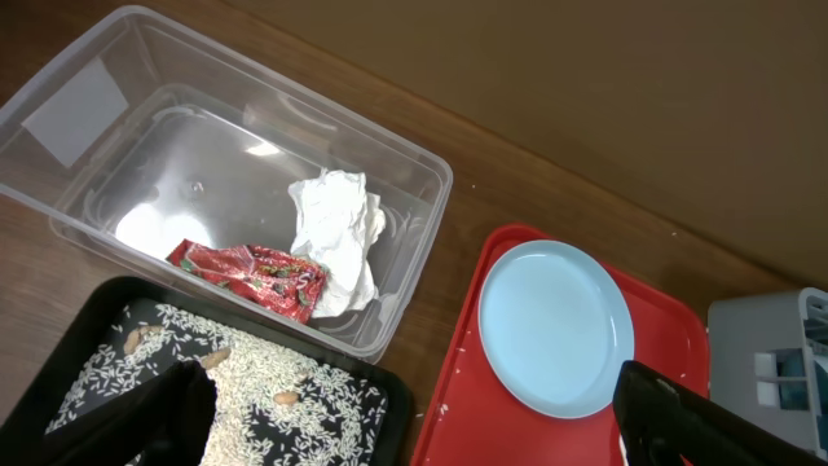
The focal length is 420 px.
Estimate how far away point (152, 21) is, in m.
0.36
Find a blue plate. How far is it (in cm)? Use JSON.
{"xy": [556, 329], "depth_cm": 46.0}
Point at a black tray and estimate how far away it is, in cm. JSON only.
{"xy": [375, 396], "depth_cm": 39.0}
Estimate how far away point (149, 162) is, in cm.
41.0
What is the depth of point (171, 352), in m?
0.36
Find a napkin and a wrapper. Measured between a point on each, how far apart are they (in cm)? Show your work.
Napkin: at (335, 227), depth: about 39.0 cm
Wrapper: at (252, 275), depth: about 37.8 cm
Difference across the image: about 8.5 cm
Depth difference = 39.0 - 37.8 = 1.2 cm
Total distance = sqrt(difference across the image^2 + depth difference^2) = sqrt(8.5^2 + 1.2^2) = 8.6 cm
